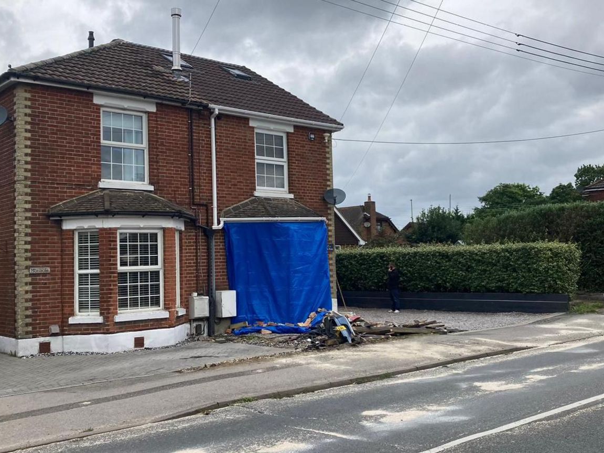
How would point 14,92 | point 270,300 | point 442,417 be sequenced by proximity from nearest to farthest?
point 442,417 < point 14,92 < point 270,300

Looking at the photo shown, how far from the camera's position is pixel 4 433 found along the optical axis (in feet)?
23.6

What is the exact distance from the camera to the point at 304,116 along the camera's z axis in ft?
57.0

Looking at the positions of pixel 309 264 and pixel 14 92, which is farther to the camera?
pixel 309 264

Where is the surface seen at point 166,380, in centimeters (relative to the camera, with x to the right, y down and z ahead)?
(-220, 250, 999)

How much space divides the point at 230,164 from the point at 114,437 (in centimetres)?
981

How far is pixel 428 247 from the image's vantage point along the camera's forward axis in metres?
21.0

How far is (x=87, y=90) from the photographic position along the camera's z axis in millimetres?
13729

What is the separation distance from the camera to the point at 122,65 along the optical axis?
15446 millimetres

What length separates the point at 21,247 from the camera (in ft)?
41.8

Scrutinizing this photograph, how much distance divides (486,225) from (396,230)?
38.8 m

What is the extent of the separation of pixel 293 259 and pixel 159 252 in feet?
11.9

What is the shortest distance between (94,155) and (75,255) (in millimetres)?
2303

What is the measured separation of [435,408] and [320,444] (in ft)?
6.19

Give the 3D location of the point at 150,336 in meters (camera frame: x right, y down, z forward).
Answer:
(-3.31, 2.41, 13.48)

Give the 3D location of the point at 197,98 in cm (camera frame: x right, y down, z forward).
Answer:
(-262, -321, 1541)

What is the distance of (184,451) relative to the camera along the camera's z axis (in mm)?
6082

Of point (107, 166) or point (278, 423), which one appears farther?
point (107, 166)

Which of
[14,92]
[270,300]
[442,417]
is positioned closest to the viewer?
[442,417]

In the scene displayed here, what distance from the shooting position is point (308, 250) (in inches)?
639

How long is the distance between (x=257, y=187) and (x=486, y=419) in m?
10.8

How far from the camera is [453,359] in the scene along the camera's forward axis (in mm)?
10971
